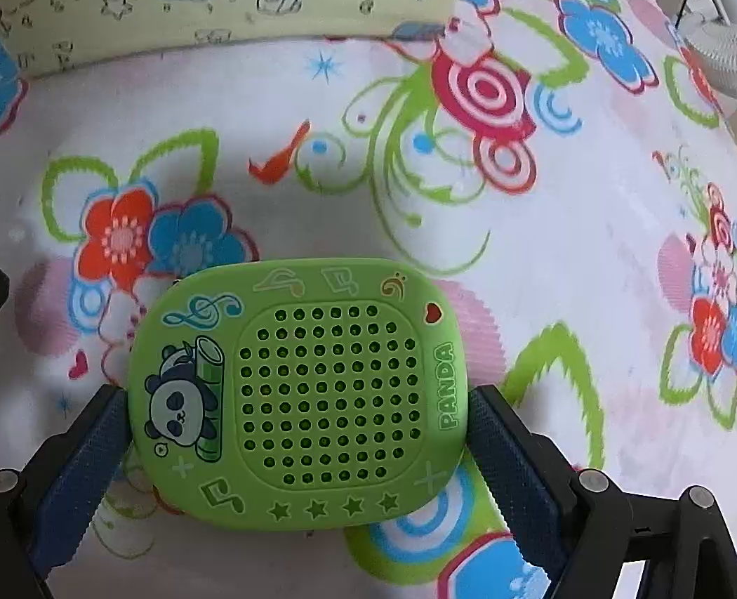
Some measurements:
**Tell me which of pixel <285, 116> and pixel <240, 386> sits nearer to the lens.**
pixel <240, 386>

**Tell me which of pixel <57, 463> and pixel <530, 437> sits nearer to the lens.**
pixel <57, 463>

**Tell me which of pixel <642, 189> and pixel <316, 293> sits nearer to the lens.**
pixel <316, 293>

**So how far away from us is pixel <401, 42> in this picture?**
17.7 cm

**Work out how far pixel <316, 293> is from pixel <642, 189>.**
17.6 cm

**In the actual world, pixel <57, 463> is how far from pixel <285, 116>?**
14.3 cm

